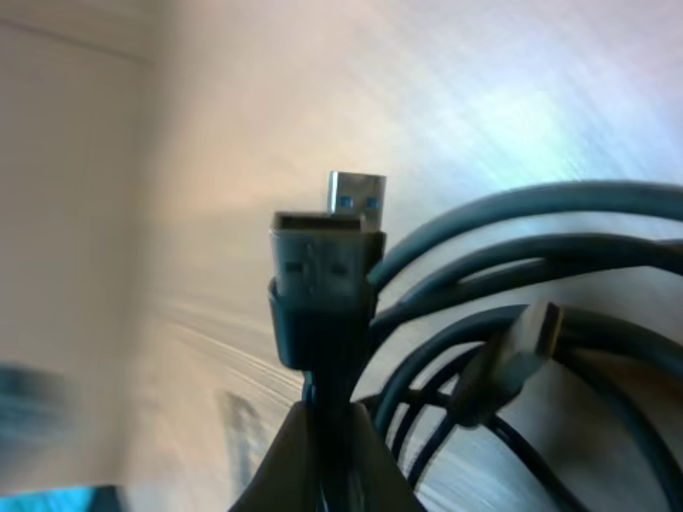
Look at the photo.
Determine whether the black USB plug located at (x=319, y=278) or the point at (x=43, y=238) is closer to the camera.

the black USB plug located at (x=319, y=278)

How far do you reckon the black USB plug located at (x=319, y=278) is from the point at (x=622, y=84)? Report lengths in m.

0.076 metres

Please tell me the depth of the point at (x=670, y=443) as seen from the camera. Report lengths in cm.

8.5 centimetres

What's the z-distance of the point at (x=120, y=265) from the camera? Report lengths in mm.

706 millimetres

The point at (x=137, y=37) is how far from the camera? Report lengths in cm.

70.6 centimetres

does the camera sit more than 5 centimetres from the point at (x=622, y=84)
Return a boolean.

true

